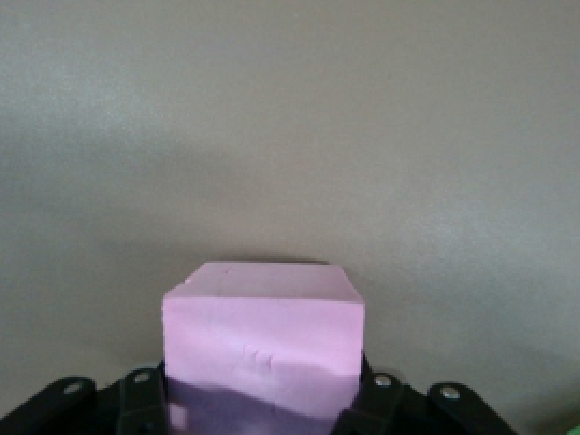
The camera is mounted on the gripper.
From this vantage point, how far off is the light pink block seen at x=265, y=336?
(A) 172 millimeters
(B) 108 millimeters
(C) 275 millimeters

(B)

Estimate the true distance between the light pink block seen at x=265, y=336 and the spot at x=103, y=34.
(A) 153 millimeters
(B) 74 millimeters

(A)

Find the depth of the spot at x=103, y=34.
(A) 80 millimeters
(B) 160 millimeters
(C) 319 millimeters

(B)

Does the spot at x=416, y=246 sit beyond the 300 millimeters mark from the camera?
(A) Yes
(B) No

(B)

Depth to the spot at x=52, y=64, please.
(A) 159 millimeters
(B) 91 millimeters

(A)

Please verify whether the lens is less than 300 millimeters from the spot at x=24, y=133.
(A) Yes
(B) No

(A)

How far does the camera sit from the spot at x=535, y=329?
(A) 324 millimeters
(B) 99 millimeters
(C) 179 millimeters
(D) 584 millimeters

(C)

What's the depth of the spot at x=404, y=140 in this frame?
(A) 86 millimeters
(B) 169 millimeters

(B)

